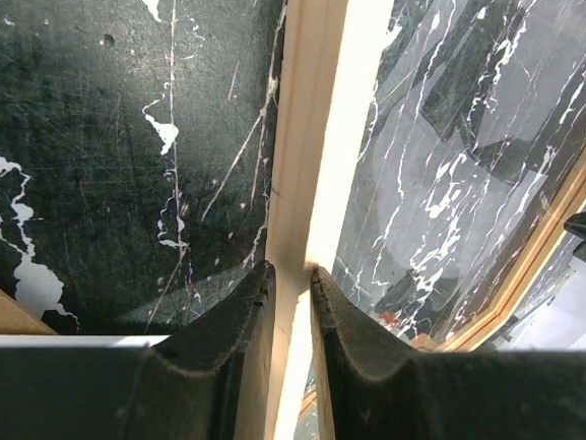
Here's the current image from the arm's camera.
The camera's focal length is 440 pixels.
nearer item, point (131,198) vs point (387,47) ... Point (131,198).
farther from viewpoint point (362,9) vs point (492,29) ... Point (492,29).
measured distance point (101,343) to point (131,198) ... 5 centimetres.
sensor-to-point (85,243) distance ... 11 centimetres.
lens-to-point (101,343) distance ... 13 centimetres.
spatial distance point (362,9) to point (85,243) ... 9 centimetres.
